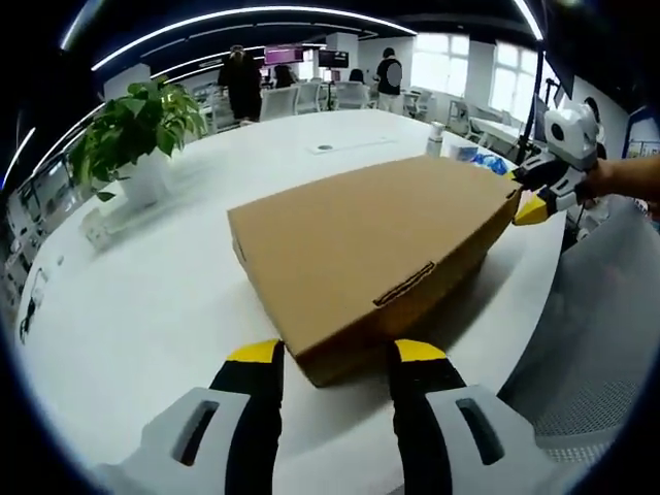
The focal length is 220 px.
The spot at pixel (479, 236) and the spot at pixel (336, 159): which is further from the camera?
the spot at pixel (336, 159)
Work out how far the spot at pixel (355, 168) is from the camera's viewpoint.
approx. 45.1 cm
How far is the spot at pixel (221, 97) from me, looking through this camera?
approx. 209.3 cm
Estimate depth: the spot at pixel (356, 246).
approx. 11.9 cm
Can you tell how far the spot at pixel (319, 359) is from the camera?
approx. 8.4 cm
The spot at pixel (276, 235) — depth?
approx. 13.6 cm
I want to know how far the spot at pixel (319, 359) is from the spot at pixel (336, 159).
approx. 47.6 cm
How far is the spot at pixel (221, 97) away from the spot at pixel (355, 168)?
approx. 290.9 cm
